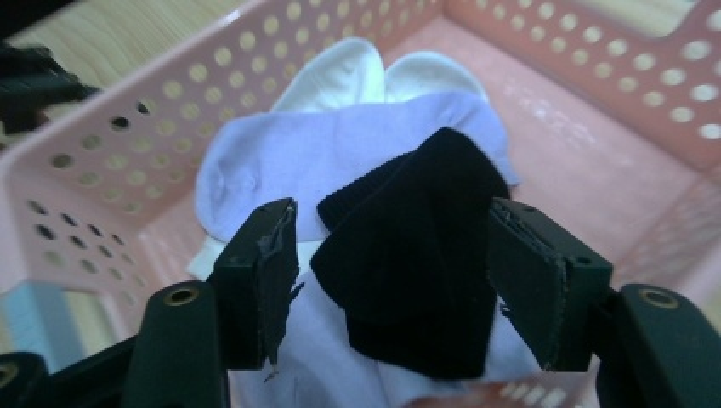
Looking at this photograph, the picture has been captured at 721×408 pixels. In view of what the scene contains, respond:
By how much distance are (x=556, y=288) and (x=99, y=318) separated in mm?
170

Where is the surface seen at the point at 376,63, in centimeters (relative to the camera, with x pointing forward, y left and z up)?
(22.9, -1.0, 8.7)

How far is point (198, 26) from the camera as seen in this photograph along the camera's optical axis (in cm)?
31.1

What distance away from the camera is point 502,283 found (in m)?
0.093

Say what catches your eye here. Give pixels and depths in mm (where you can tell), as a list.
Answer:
- lavender sock (281, 160): 226 mm
- white sock (366, 72): 232 mm
- black sock (415, 255)

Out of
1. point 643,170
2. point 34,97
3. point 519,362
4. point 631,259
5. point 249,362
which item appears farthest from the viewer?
point 34,97

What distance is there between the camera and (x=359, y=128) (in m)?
0.224

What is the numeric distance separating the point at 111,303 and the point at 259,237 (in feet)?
0.407

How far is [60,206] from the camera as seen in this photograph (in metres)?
0.174

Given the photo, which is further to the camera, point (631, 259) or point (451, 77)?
point (451, 77)

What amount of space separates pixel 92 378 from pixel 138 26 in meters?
0.354

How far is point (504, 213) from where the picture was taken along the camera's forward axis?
0.304 ft

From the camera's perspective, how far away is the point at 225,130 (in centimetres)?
21.4

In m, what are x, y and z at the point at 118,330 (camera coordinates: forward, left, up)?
(0.153, 0.101, -0.053)

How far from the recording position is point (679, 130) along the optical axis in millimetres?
194

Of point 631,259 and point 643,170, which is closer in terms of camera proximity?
point 631,259

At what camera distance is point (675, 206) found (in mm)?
187

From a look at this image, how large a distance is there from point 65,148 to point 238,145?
8.1 cm
